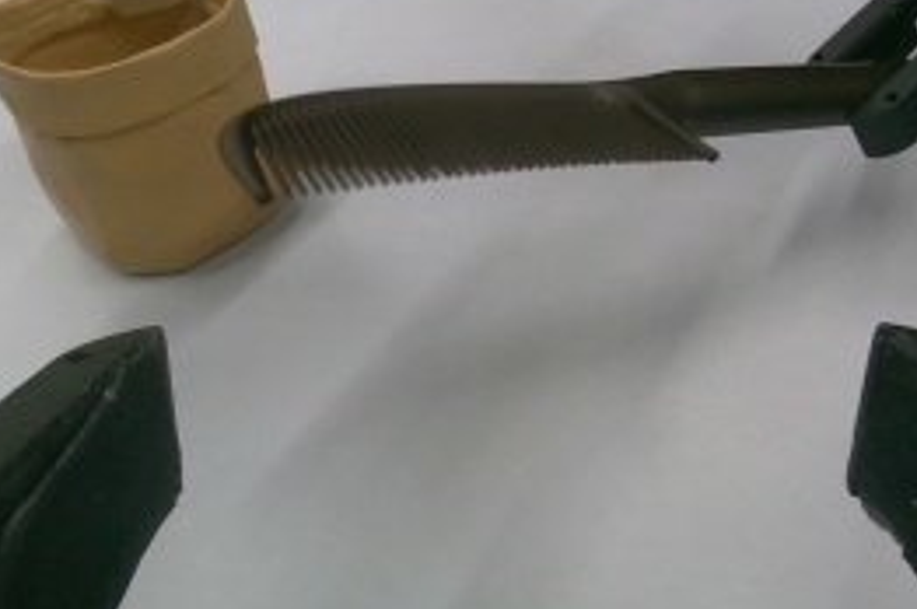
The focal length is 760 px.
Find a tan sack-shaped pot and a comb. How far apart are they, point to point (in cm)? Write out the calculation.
Tan sack-shaped pot: at (120, 89), depth ≈ 20.3 cm
Comb: at (337, 141), depth ≈ 17.5 cm
Offset in the image plane ≈ 6.5 cm
Depth offset = 20.3 - 17.5 = 2.8 cm
Distance = √(offset in the image plane² + depth offset²) = √(6.5² + 2.8²) = 7.1 cm
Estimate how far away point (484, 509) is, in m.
0.200
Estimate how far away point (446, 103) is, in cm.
18.1
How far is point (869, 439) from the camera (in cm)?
8.9
